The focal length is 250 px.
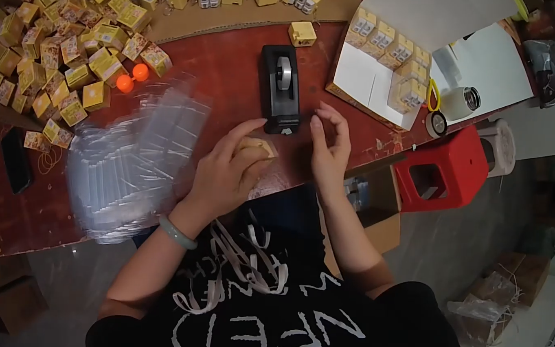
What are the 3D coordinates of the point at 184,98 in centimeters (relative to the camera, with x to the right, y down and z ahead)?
(-16.8, -13.5, 41.5)

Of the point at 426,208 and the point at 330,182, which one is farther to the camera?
the point at 426,208

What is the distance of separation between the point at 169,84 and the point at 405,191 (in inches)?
42.34

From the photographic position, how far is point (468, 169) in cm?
79.7

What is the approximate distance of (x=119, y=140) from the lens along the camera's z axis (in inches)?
14.80

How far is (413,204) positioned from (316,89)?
2.827 ft

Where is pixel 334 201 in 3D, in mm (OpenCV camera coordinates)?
(86, 41, 366)

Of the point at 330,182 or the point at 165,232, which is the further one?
the point at 330,182

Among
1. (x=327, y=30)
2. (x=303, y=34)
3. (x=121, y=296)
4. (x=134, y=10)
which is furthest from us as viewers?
(x=327, y=30)

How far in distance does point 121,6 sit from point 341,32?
1.577 ft

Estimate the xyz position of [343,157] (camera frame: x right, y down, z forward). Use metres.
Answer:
(0.099, -0.023, 0.362)

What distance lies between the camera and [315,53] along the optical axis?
480 millimetres

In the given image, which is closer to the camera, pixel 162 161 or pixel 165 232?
pixel 165 232

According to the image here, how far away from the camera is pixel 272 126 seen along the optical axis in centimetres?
44.3

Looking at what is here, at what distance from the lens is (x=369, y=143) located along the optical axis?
0.50 meters

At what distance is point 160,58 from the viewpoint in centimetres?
37.2

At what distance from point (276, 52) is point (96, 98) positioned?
34.1cm

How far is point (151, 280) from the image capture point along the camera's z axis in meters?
0.30

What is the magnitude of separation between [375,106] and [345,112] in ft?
0.24

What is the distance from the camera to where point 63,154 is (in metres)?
0.36

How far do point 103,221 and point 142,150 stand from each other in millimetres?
152

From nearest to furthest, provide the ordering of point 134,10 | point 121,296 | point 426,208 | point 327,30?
point 121,296 < point 134,10 < point 327,30 < point 426,208

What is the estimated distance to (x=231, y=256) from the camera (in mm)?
391
